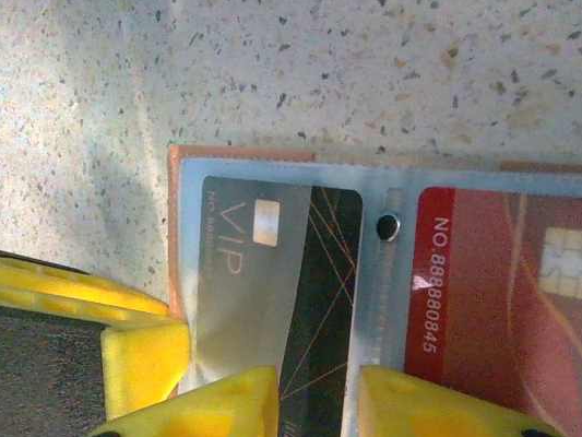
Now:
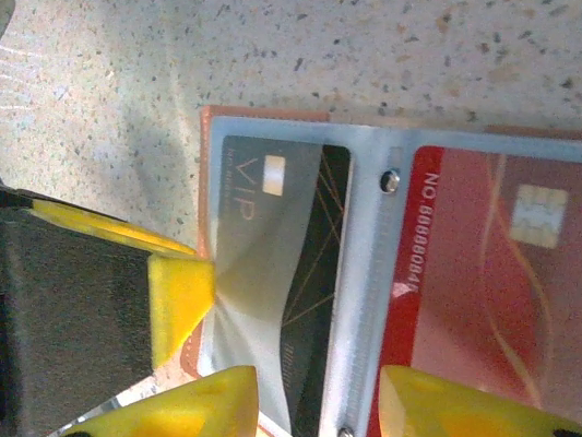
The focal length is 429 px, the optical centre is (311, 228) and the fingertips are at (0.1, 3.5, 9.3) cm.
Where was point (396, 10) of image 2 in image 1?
[394, 42]
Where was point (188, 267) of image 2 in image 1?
[154, 336]
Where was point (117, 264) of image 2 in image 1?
[61, 345]
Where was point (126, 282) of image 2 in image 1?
[73, 365]
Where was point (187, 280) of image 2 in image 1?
[153, 352]
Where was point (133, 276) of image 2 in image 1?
[83, 357]
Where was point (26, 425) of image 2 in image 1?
out of view
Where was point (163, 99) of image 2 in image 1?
[131, 134]
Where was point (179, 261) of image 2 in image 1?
[142, 331]
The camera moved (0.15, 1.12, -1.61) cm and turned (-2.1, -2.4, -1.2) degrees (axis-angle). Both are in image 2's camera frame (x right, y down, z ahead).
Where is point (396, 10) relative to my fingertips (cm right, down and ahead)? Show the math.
In image 1: (394, 42)
Lens distortion: small
Corrected for the turn = (394, 42) rotated by (2.1, 2.4, 1.2) degrees = (419, 23)
Shift in x = 419 - 396 = 23 px
Pixels from centre = 419 - 311 = 108 px
Depth = (focal length * move right - pixels from centre * move ahead) / shift = (429 * 0.15 - 108 * (-1.61)) / 23 = (64.35 - (-173.88)) / 23 = 238.23 / 23 = 10.4 cm
Right of the camera = (x - centre x) * depth / focal length = (396 - 311) * 10.4 / 429 = 2.1 cm
Down from the camera = (y - centre y) * depth / focal length = (10 - 228) * 10.4 / 429 = -5.3 cm
Offset = (right, down, depth) - fingertips = (2.1, -5.3, 10.4) - (0.1, 3.5, 9.3) = (2.0, -8.8, 1.1) cm
Would closing now pinch that exact spot? no
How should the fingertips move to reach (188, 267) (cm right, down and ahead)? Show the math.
In image 1: (154, 336)
Lens distortion: small
Corrected for the turn = (154, 336) rotated by (2.1, 2.4, 1.2) degrees = (173, 315)
Shift in y = 315 - 267 = 48 px
Pixels from centre = 315 - 228 = 87 px
Depth = (focal length * move down - pixels from centre * move ahead) / shift = (429 * 1.12 - 87 * (-1.61)) / 48 = (480.48 - (-140.07)) / 48 = 620.55 / 48 = 12.9 cm
Right of the camera = (x - centre x) * depth / focal length = (188 - 311) * 12.9 / 429 = -3.7 cm
Down from the camera = (y - centre y) * depth / focal length = (267 - 228) * 12.9 / 429 = 1.2 cm
Offset = (right, down, depth) - fingertips = (-3.7, 1.2, 12.9) - (0.1, 3.5, 9.3) = (-3.8, -2.3, 3.6) cm
Would closing now pinch that exact spot? no
